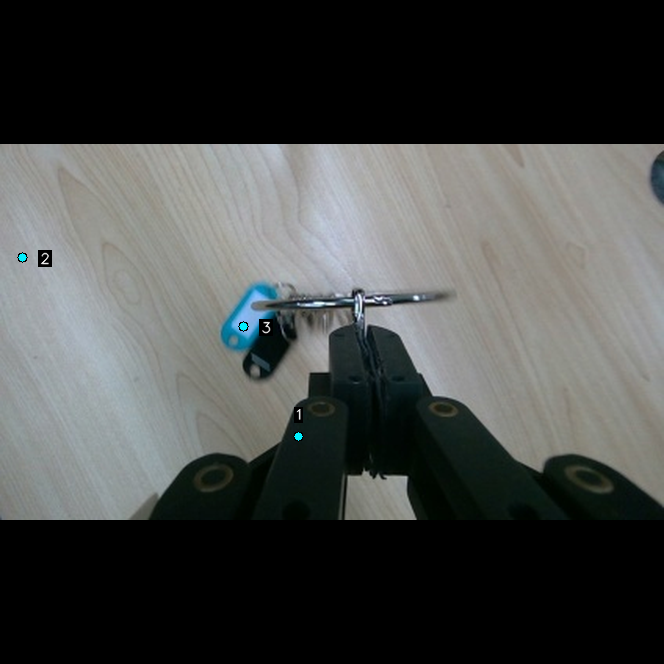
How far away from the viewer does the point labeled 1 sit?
It's 65 mm away.

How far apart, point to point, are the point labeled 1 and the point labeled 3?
It's about 160 mm.

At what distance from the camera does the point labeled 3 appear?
Looks like 215 mm.

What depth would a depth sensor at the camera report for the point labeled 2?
Close to 214 mm.

